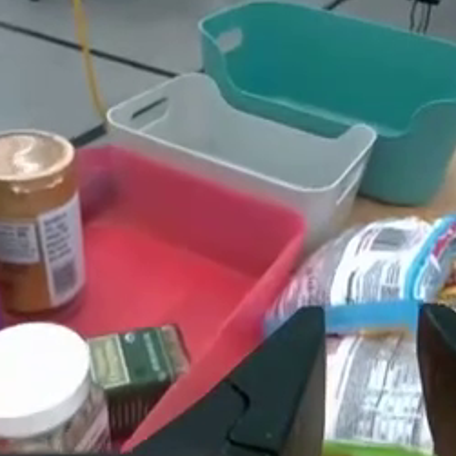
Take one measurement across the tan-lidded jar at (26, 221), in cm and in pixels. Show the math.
Real size ≈ 10.8 cm
Endpoints: (16, 132), (36, 310)
Apparent size = √((36 - 16)² + (310 - 132)²) = 179 px
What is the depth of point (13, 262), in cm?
33.6
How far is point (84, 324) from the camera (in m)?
0.381
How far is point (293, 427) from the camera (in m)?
0.065
